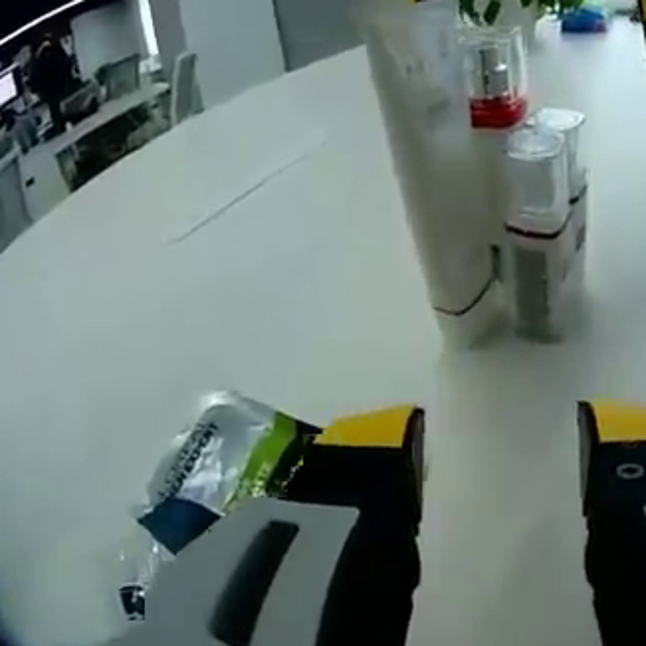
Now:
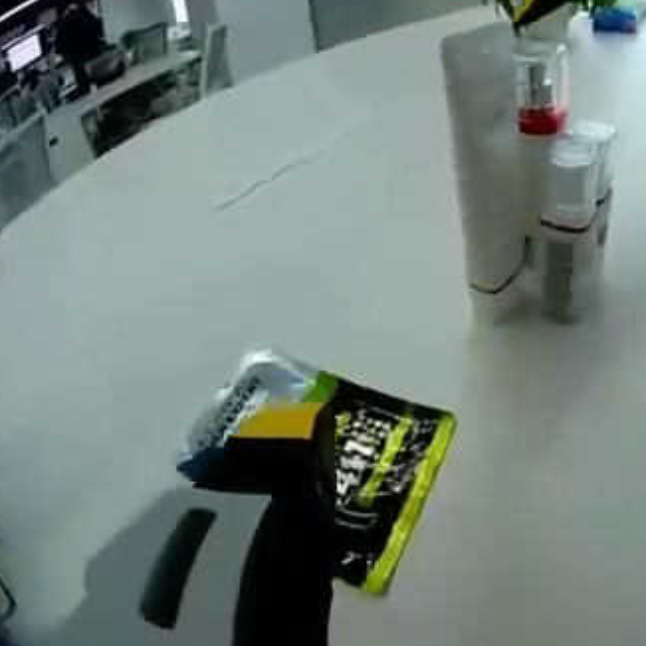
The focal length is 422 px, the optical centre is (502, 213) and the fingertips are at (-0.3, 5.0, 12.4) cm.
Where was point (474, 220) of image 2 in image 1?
[426, 231]
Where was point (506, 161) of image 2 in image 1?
[457, 159]
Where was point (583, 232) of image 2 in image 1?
[556, 237]
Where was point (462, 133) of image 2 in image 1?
[400, 129]
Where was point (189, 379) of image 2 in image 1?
[152, 420]
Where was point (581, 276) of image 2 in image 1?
[559, 288]
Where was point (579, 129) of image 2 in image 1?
[542, 118]
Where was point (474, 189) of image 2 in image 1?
[422, 193]
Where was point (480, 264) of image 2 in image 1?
[438, 281]
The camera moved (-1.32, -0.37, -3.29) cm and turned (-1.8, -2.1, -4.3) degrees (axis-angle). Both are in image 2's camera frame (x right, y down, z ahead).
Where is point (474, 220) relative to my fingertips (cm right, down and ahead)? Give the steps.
In image 1: (426, 231)
Lens distortion: small
With the camera's turn undone = (426, 231) rotated by (1.8, 2.1, 4.3) degrees = (441, 213)
Disparity in x = 441 - 474 = -33 px
Pixels from centre = 441 - 502 = -61 px
Depth = (focal length * move right - pixels from centre * move ahead) / disparity = (422 * (-1.32) - (-61) * (-3.29)) / (-33) = (-557.04 - 200.69) / (-33) = -757.73 / (-33) = 23.0 cm
Right of the camera = (x - centre x) * depth / focal length = (474 - 502) * 23.0 / 422 = -1.5 cm
Down from the camera = (y - centre y) * depth / focal length = (220 - 213) * 23.0 / 422 = 0.4 cm
Offset = (right, down, depth) - fingertips = (-1.5, 0.4, 23.0) - (-0.3, 5.0, 12.4) = (-1.2, -4.6, 10.6) cm
Is that point where the fingertips would close? no
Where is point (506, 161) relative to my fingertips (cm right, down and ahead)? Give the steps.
In image 1: (457, 159)
Lens distortion: small
With the camera's turn undone = (457, 159) rotated by (1.8, 2.1, 4.3) degrees = (477, 143)
Disparity in x = 477 - 506 = -29 px
Pixels from centre = 477 - 502 = -25 px
Depth = (focal length * move right - pixels from centre * move ahead) / disparity = (422 * (-1.32) - (-25) * (-3.29)) / (-29) = (-557.04 - 82.25) / (-29) = -639.29 / (-29) = 22.0 cm
Right of the camera = (x - centre x) * depth / focal length = (506 - 502) * 22.0 / 422 = 0.2 cm
Down from the camera = (y - centre y) * depth / focal length = (161 - 213) * 22.0 / 422 = -2.7 cm
Offset = (right, down, depth) - fingertips = (0.2, -2.7, 22.0) - (-0.3, 5.0, 12.4) = (0.5, -7.7, 9.6) cm
Is that point where the fingertips would close? no
